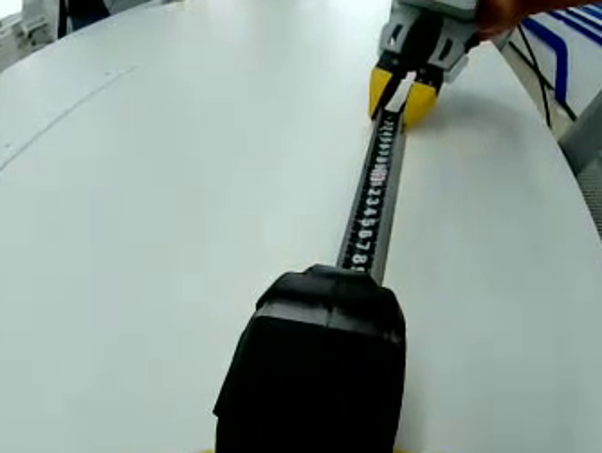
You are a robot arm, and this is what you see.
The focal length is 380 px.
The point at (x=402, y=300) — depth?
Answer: 19.5 cm, roughly.
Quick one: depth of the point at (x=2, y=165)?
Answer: Maybe 33.6 cm.
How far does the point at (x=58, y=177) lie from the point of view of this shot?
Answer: It's about 30.0 cm away.
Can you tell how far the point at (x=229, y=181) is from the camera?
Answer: Looks like 27.7 cm.
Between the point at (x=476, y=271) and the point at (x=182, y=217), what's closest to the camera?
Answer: The point at (x=476, y=271) is closest.
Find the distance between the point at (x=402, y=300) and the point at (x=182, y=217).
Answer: Close to 15.0 cm.
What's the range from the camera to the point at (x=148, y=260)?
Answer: Around 21.9 cm.
